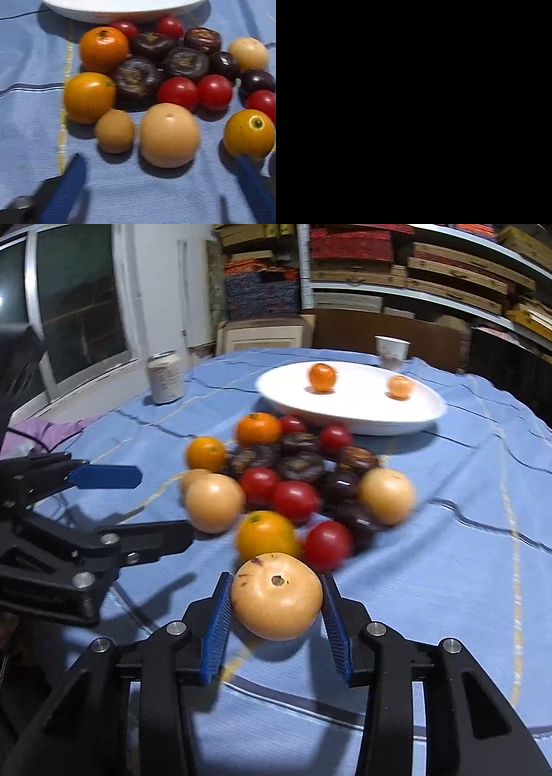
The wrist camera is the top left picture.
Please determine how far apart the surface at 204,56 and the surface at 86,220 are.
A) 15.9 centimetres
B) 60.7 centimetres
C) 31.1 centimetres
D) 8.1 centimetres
A

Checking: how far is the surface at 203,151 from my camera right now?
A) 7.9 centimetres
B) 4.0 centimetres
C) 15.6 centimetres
C

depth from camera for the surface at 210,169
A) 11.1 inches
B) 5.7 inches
B

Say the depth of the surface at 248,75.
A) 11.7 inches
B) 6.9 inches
B

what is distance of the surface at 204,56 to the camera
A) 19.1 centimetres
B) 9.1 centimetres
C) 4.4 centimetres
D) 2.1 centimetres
A

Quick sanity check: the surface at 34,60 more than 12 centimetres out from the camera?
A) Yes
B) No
A

